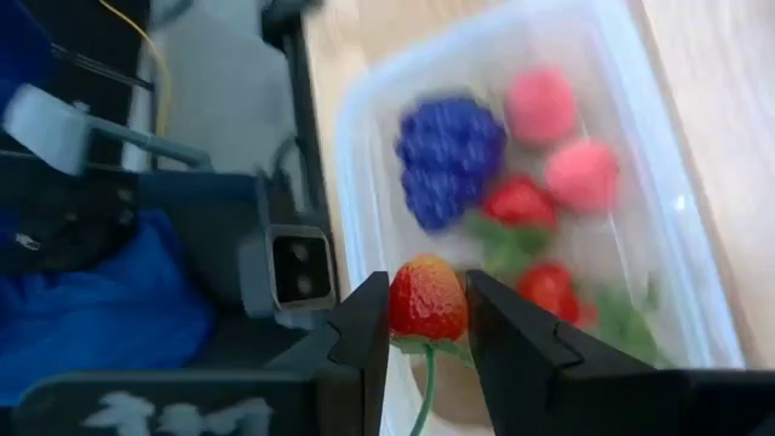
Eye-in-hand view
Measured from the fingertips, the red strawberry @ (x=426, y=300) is 0.007 meters away.
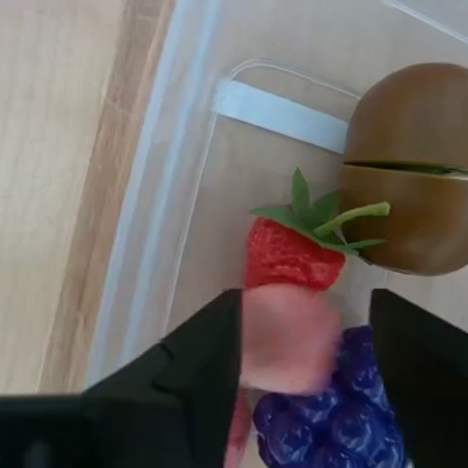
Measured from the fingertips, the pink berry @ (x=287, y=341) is 0.014 meters away.
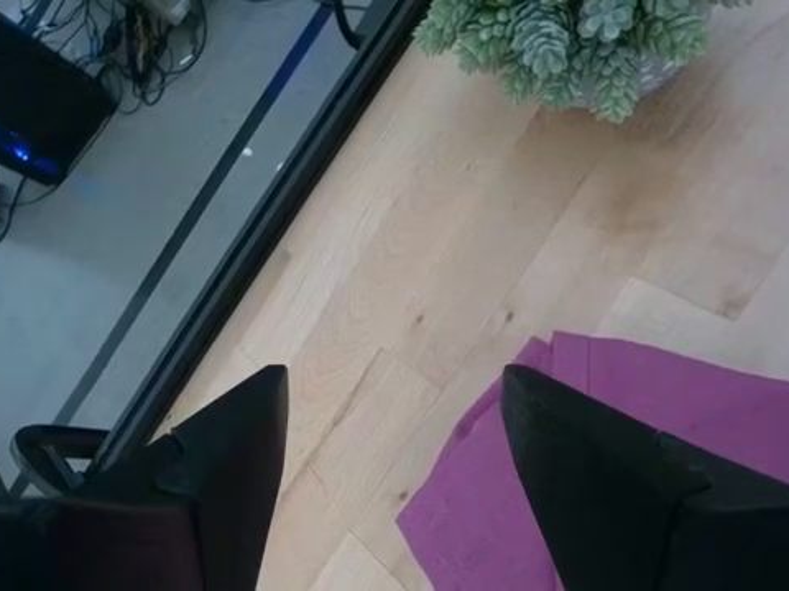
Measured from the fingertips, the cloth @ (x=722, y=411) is 0.156 meters away.
